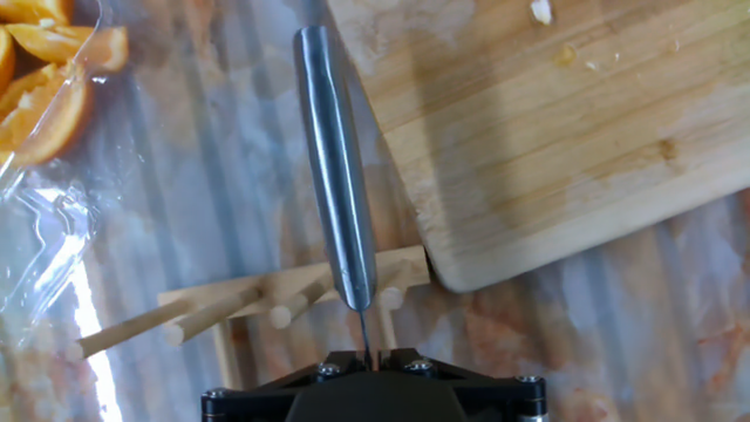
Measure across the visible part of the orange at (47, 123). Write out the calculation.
True size ≈ 3.7 cm
Opposite edges: (27, 93), (64, 147)
Size in pixels = sqrt((64 - 27)^2 + (147 - 93)^2) = 65 px
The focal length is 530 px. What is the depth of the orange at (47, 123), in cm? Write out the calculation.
Distance = focal length * true size / size in pixels = 530 * 3.7 / 65 = 30.2 cm
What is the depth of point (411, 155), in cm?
28.5
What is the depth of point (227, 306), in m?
0.263
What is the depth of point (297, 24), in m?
0.307
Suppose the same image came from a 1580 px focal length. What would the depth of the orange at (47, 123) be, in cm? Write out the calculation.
Distance = focal length * true size / size in pixels = 1580 * 3.7 / 65 = 89.9 cm
